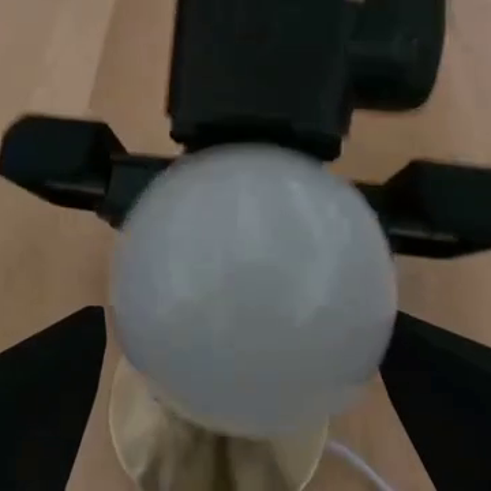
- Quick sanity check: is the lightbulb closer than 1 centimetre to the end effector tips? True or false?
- False.
